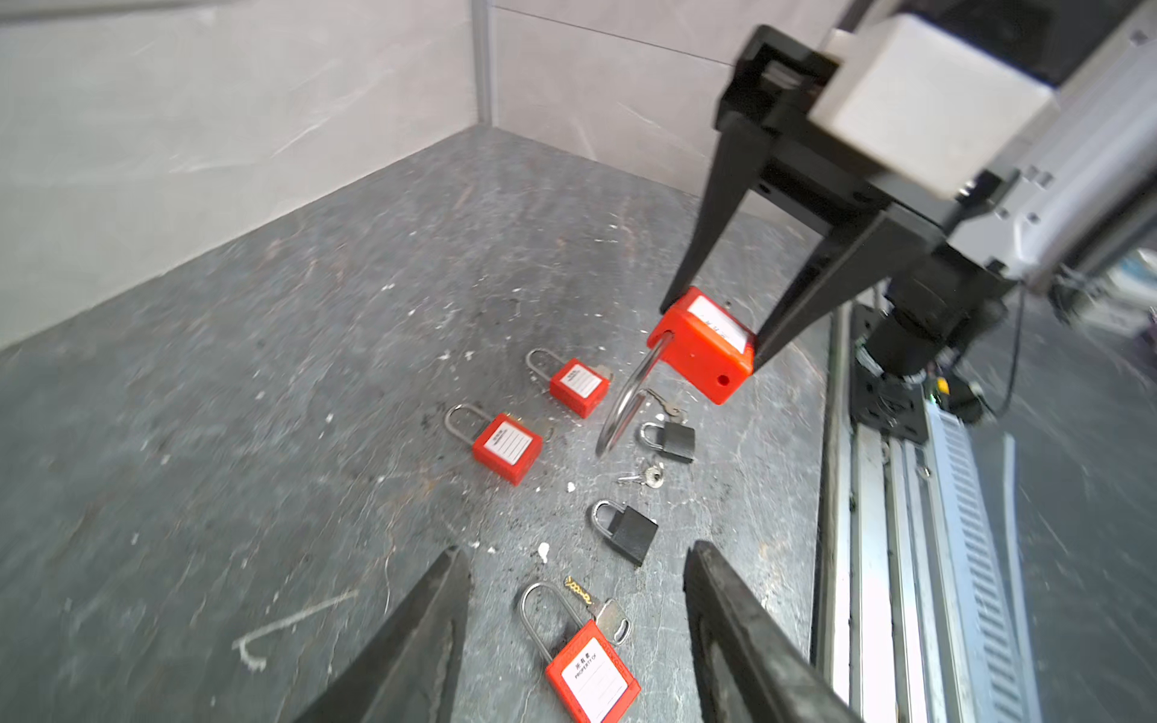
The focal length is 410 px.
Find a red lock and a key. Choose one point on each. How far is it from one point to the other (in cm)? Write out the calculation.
Red lock: pixel (708, 350), depth: about 15.8 cm
Key: pixel (612, 623), depth: about 27.7 cm
Offset across the image: about 17.9 cm
Depth offset = 27.7 - 15.8 = 11.9 cm
Straight-line distance = sqrt(offset across the image^2 + depth offset^2) = sqrt(17.9^2 + 11.9^2) = 21.5 cm
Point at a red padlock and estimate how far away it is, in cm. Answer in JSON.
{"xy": [580, 387], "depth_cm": 38.4}
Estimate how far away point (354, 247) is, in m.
0.520
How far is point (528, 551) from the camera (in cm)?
30.2
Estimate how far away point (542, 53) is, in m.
0.764
